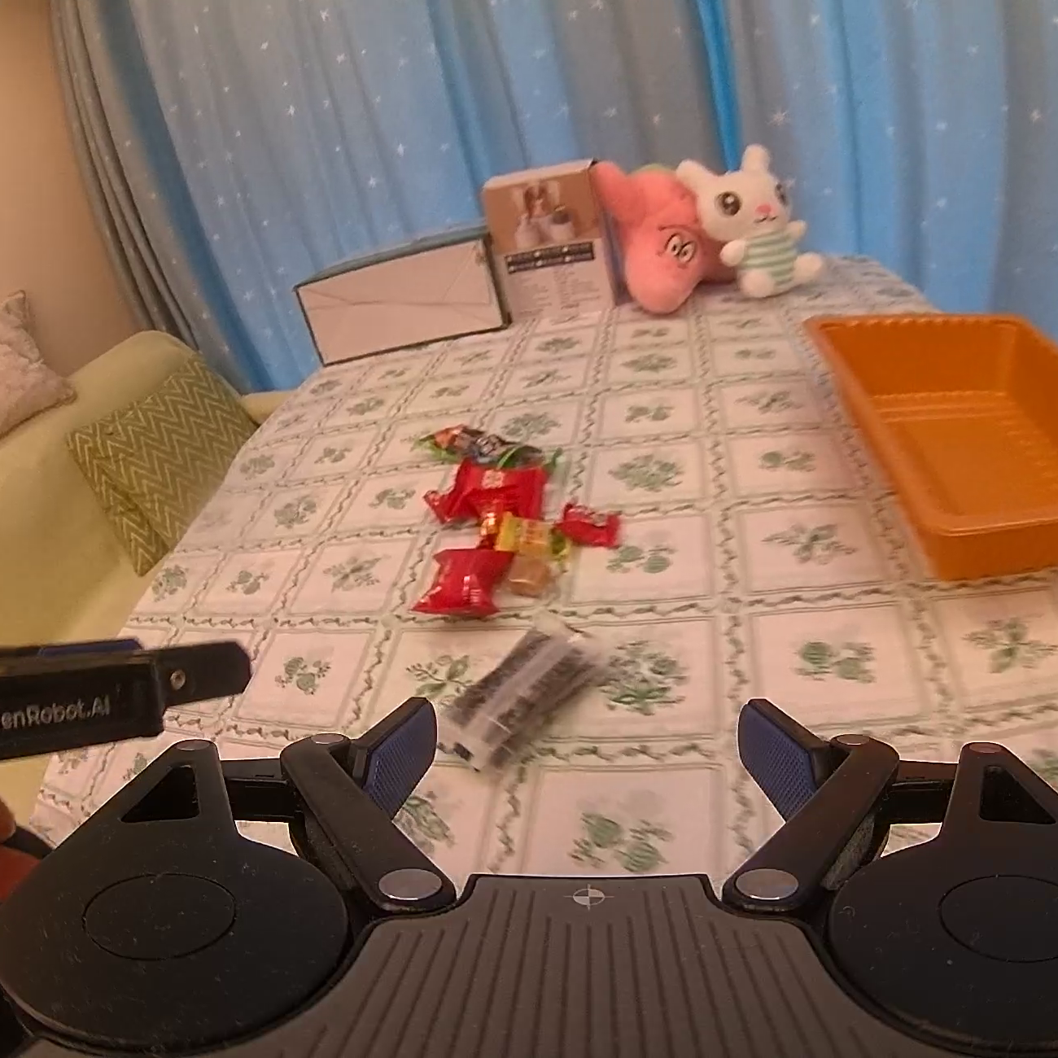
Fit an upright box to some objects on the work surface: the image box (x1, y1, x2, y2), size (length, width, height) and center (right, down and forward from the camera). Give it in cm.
1. clear plastic snack packet: [438, 614, 606, 771], [8.5, 4.9, 2.2], [-0.6, 7.9, 28.7] cm

